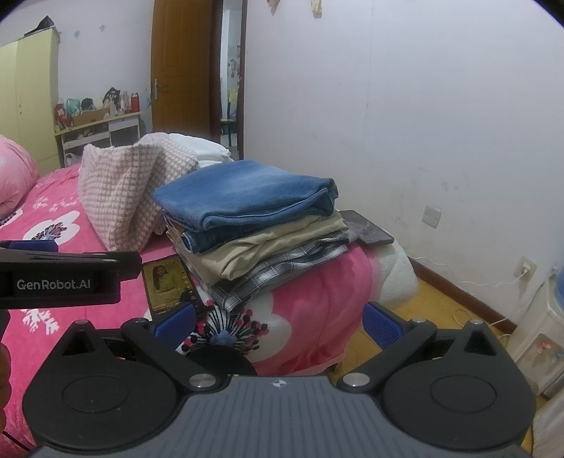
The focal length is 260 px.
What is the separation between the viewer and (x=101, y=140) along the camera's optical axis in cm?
177.9

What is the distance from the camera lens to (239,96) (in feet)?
6.552

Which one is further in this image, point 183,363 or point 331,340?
point 331,340

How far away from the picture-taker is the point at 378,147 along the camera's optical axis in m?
1.195

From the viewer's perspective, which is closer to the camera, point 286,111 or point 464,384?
point 464,384

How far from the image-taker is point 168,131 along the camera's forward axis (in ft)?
7.161

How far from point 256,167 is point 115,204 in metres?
0.278

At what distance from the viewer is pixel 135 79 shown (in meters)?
1.881

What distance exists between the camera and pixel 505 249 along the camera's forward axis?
2.656 feet

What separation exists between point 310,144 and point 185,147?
1.197 metres

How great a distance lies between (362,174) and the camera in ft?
4.354

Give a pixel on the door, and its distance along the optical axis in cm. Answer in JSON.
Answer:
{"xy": [180, 70], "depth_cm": 199.8}

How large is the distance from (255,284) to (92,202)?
41.0cm

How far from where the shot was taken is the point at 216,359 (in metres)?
0.309

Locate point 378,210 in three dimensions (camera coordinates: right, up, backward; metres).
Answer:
(0.516, 0.161, -1.318)

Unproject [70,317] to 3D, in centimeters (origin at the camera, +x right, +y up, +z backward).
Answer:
(-32.5, -12.0, -29.5)

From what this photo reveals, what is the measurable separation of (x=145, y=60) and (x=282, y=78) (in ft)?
4.947

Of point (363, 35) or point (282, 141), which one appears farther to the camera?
point (282, 141)
